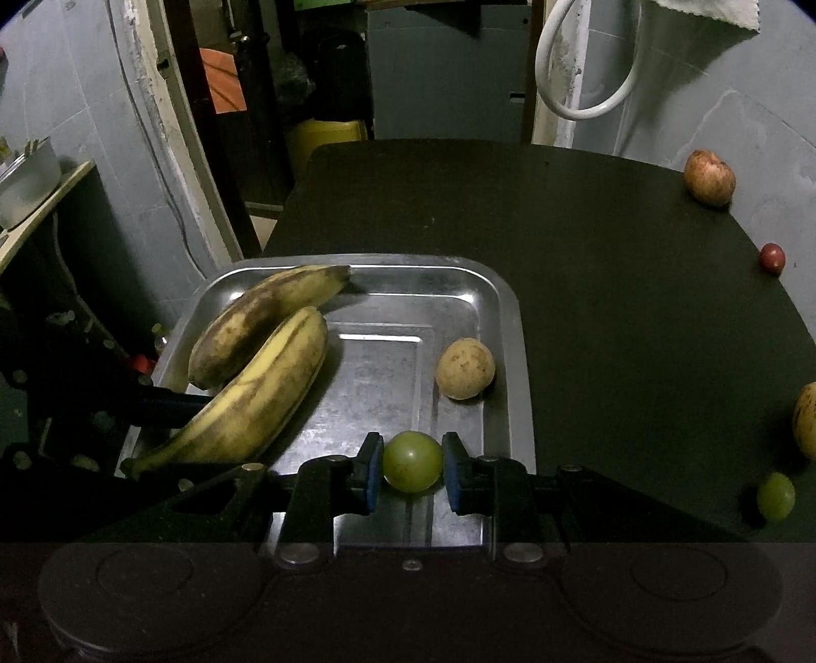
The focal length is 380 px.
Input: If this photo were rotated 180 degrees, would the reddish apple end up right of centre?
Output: no
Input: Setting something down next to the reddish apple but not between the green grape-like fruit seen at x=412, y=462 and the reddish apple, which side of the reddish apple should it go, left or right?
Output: right
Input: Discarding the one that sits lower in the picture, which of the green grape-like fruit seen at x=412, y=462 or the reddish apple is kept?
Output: the reddish apple
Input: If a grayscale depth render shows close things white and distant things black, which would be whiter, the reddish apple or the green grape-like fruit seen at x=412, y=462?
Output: the green grape-like fruit
